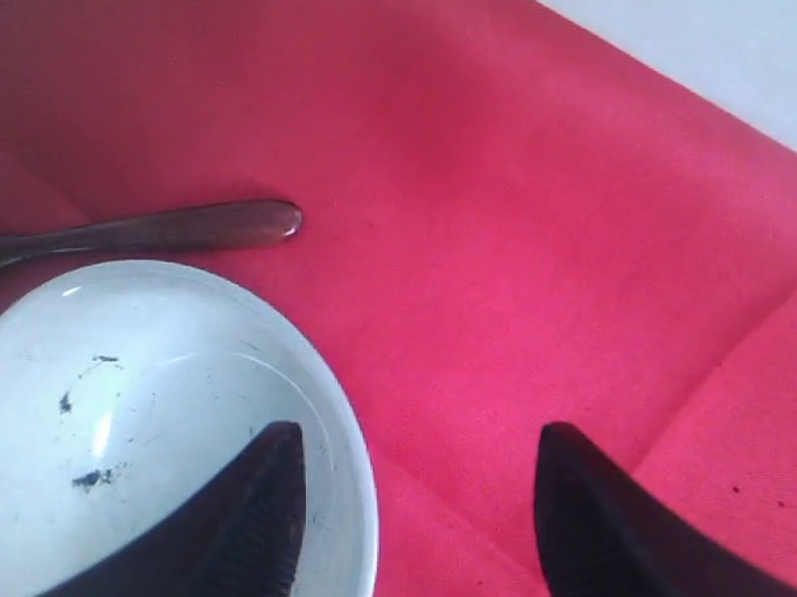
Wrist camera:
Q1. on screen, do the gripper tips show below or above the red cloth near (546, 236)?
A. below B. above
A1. A

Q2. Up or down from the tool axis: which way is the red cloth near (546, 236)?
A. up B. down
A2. A

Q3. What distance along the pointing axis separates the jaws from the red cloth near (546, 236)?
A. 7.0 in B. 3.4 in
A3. B

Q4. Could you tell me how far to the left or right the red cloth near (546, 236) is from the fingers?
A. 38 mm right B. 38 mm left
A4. A

